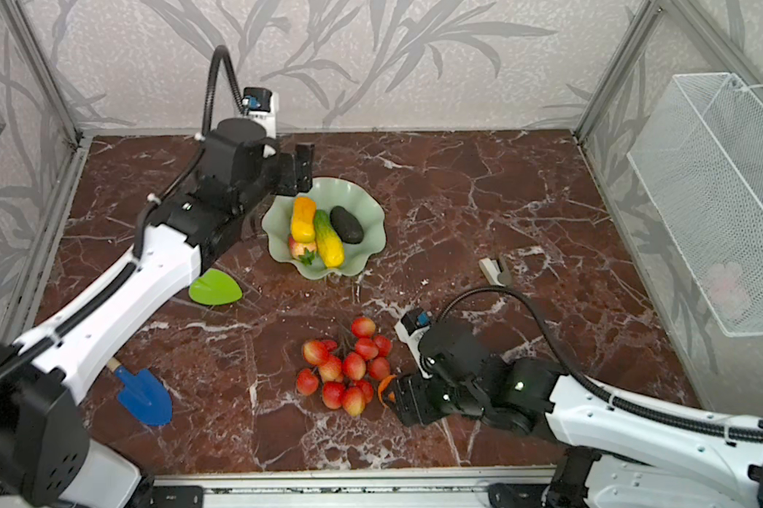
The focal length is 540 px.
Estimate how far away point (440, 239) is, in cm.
106.0
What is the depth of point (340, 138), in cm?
122.9
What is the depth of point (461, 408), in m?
0.691
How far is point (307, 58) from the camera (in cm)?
113.7
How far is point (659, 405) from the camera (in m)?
0.512
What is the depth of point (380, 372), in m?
0.869
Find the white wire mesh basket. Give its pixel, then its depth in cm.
(747, 249), 80.2 cm
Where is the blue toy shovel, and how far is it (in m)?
(142, 391), 0.860 m
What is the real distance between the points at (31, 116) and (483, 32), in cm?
94.6
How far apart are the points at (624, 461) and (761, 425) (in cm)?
20.0
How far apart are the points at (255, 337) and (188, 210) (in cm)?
42.0
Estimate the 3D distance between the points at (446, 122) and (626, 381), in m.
0.638
